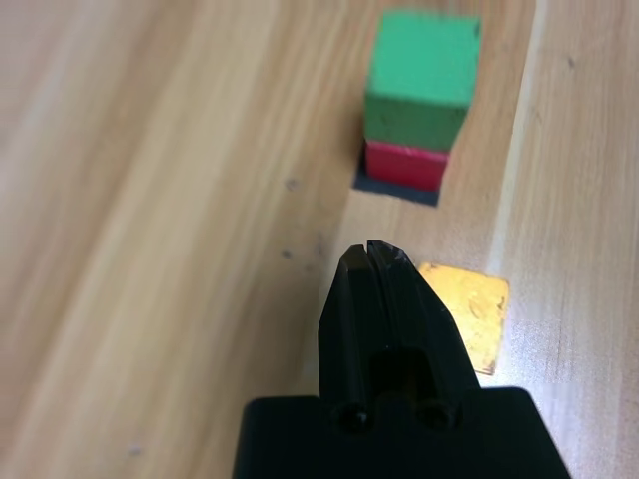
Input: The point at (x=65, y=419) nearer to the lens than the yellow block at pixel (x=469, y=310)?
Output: No
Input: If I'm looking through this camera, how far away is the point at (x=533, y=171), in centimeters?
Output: 21.8 cm
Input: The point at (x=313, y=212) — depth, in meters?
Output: 0.226 m
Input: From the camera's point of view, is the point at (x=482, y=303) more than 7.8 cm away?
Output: Yes
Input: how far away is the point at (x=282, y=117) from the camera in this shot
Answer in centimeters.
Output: 24.5 cm
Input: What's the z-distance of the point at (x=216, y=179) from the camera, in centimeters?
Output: 23.8 cm
